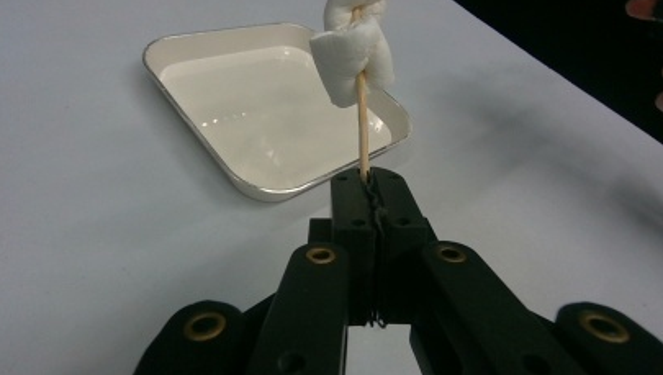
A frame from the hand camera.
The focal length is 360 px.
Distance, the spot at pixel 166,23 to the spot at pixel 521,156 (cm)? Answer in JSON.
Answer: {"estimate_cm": 32.3}
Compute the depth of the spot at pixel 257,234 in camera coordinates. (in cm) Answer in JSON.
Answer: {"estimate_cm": 19.1}
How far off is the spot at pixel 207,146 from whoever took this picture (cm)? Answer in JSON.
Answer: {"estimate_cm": 19.6}
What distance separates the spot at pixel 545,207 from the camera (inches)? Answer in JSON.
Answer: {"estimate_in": 11.1}
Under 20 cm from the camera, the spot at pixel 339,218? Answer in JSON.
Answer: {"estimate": true}
